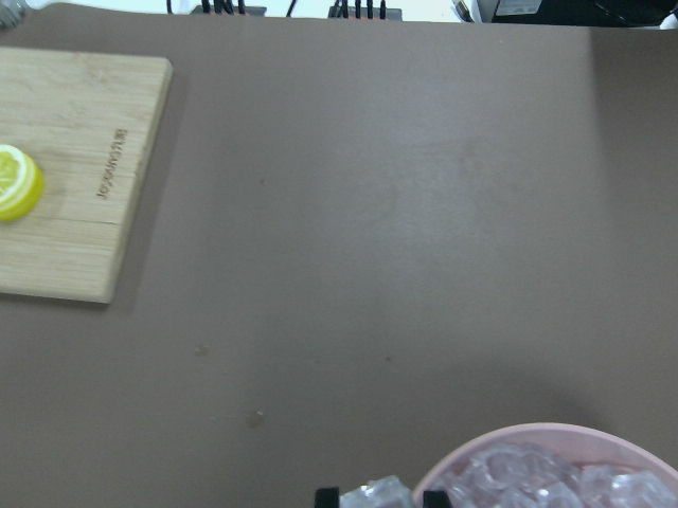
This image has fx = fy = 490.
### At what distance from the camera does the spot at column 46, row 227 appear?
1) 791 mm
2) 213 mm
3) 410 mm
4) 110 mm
3

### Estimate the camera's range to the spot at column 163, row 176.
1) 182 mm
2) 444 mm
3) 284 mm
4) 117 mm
2

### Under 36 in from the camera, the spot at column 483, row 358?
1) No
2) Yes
2

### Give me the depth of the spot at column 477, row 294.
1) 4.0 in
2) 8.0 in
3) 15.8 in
3

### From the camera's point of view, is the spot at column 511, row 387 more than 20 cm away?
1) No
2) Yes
2

